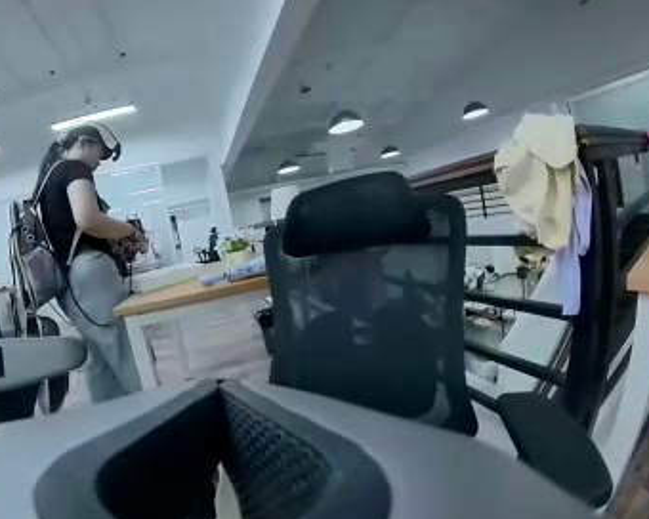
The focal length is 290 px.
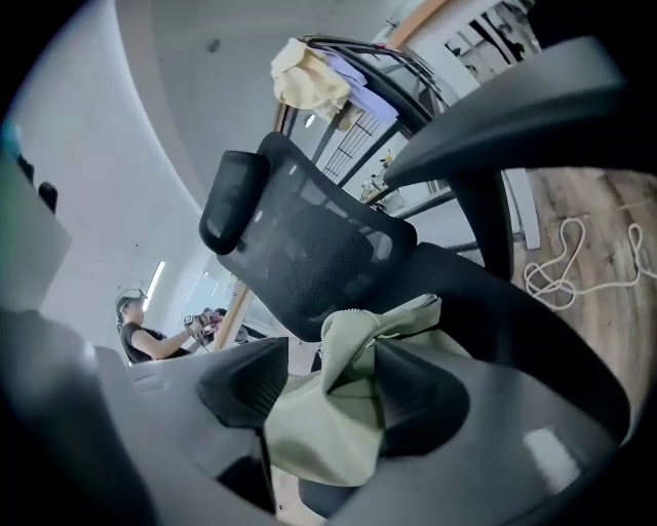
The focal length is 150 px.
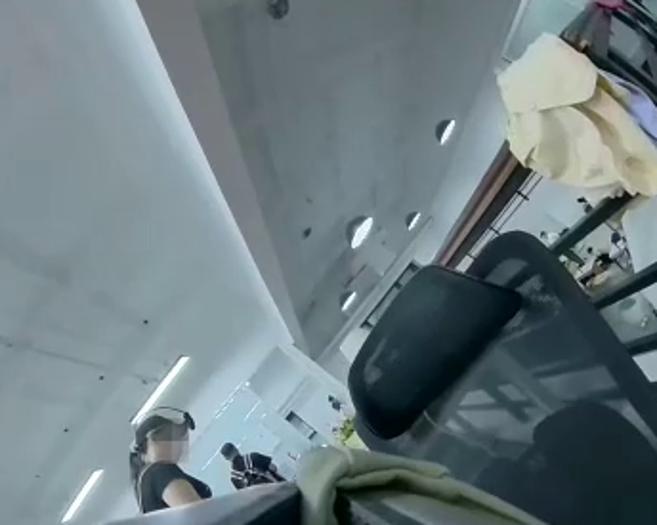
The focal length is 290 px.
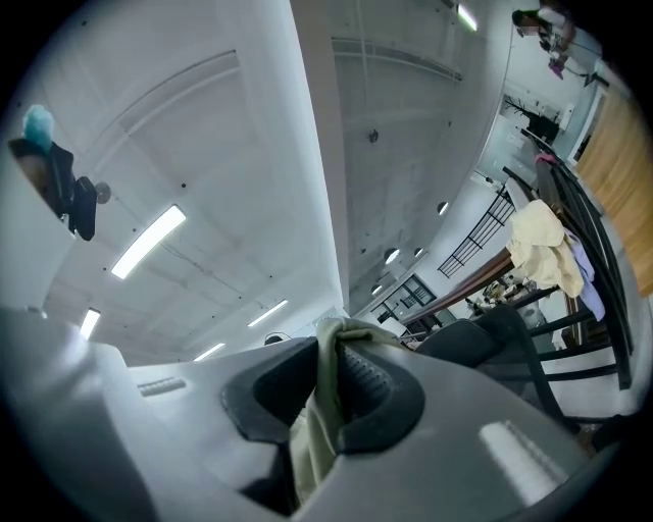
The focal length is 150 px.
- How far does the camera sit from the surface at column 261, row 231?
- 2.86 m
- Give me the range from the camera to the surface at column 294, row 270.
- 4.32 m
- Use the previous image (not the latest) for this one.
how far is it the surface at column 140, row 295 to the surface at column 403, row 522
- 3.75 m
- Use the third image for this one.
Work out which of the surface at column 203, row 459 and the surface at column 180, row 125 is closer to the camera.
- The surface at column 180, row 125
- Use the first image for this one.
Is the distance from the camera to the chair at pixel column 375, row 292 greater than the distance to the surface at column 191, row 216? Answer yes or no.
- No
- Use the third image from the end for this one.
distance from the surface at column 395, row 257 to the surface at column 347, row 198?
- 0.18 m
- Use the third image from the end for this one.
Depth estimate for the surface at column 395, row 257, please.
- 0.36 m
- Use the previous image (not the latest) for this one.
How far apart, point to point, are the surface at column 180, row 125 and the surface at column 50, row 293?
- 2.21 m
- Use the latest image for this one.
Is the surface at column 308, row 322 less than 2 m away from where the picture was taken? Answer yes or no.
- No
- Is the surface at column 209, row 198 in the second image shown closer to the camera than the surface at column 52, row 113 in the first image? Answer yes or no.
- Yes
